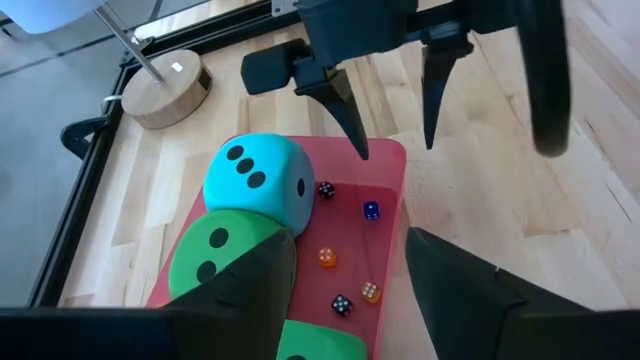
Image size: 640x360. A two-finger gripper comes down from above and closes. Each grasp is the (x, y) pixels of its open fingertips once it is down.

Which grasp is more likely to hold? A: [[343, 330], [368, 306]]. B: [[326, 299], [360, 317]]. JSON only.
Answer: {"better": "B", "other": "slips"}

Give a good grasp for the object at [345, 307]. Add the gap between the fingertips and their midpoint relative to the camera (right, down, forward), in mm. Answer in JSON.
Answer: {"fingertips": [[320, 286], [369, 329]], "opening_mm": 56, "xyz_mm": [18, 106, 277]}

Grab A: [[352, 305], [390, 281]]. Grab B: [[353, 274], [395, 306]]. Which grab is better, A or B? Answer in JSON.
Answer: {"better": "B", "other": "blocked"}

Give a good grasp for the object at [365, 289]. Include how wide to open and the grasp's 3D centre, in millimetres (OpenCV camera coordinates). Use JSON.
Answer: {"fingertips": [[340, 280], [404, 306]], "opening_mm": 59, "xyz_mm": [41, 95, 278]}

